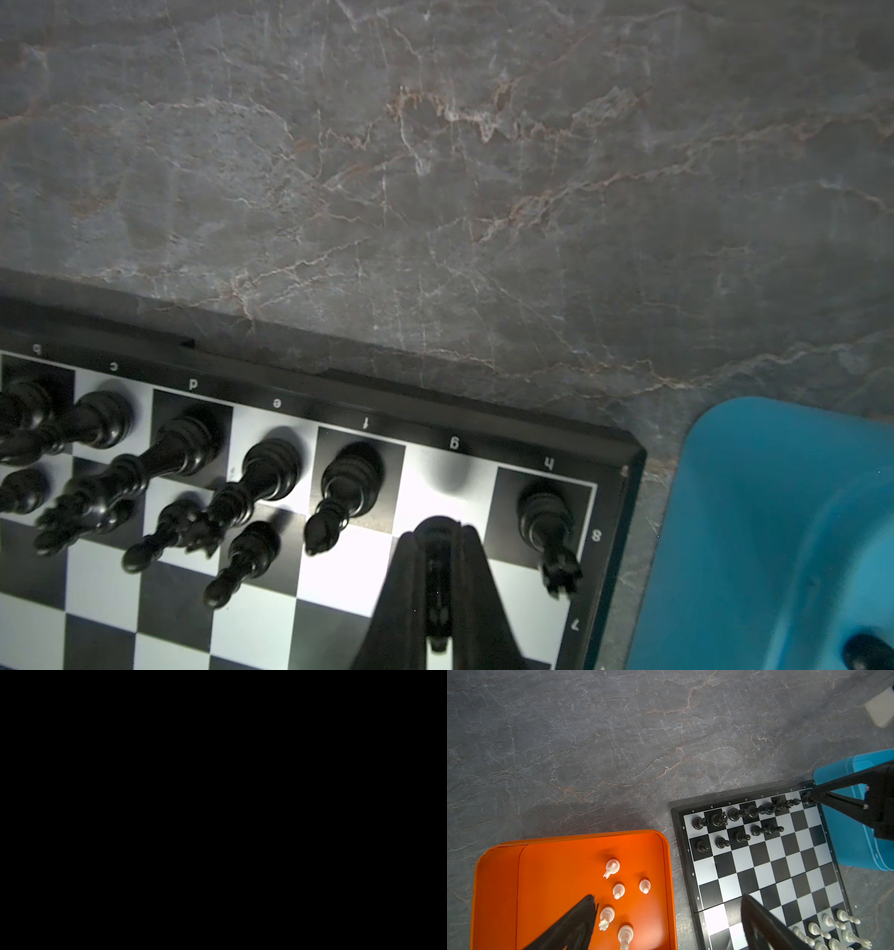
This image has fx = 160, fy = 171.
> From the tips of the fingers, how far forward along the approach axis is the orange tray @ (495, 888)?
5.1 centimeters.
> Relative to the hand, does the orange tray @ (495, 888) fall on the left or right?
Left.
